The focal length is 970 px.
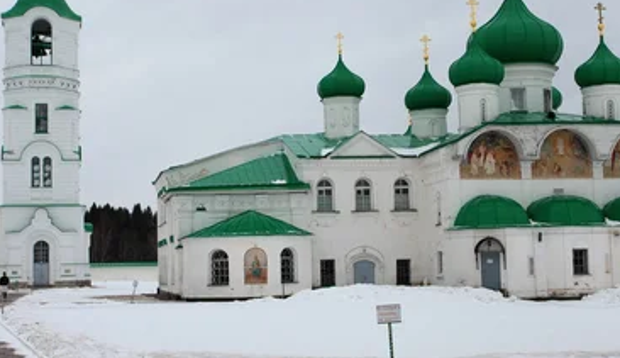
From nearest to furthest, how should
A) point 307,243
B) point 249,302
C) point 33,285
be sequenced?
point 249,302
point 307,243
point 33,285

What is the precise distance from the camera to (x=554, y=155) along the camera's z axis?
33.7 metres

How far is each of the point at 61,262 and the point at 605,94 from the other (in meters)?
28.3

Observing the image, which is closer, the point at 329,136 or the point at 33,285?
the point at 329,136

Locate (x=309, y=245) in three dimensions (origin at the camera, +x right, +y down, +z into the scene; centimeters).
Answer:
(-3, 229, 3383)

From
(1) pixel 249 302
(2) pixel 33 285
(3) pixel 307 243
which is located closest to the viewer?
(1) pixel 249 302

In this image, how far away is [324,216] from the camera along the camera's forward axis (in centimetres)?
3540

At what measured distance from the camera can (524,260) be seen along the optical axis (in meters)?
31.4

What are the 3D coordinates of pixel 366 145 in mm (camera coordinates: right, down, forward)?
(2091, -1248, 35844)

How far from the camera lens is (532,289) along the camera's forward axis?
103ft

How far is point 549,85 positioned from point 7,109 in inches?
1082

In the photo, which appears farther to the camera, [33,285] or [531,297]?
[33,285]

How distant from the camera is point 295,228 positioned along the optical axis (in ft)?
113

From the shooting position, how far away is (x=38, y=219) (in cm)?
4927

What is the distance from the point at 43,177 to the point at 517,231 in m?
27.6

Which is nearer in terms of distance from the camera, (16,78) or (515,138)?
(515,138)

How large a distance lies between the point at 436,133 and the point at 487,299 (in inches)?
502

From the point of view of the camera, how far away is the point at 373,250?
117 feet

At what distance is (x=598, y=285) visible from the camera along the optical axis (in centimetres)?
3172

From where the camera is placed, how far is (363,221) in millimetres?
35709

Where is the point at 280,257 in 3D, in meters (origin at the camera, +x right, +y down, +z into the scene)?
(-1.01, 2.66, 33.37)

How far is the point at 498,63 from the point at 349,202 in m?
7.33

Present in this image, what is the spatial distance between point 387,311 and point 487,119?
21.4 meters
